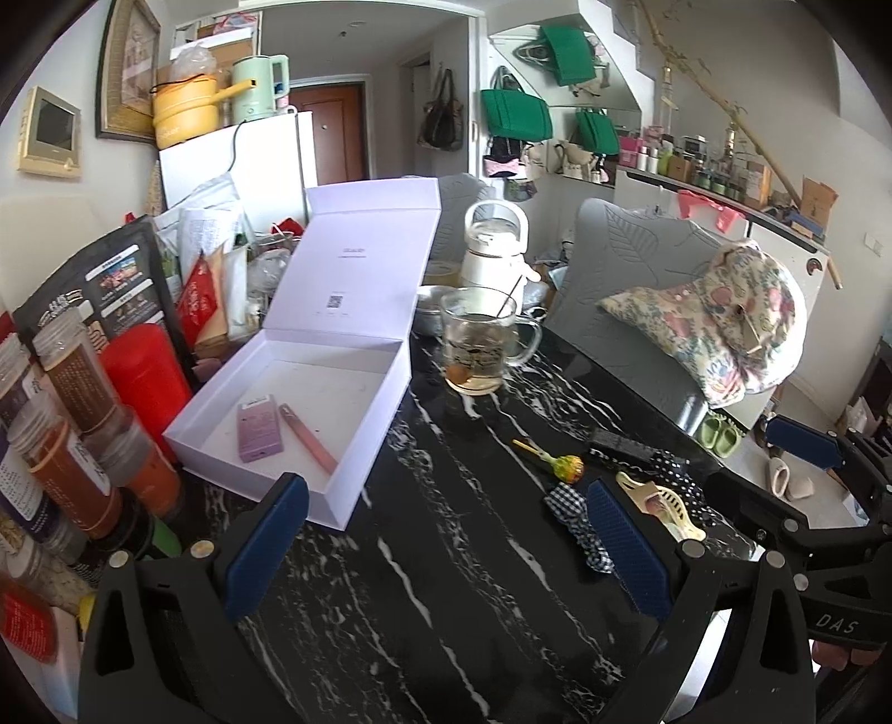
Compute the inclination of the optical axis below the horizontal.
35 deg.
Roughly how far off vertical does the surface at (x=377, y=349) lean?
0 deg.
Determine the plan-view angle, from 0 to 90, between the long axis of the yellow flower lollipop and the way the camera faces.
56 deg.
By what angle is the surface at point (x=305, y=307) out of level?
34 deg.
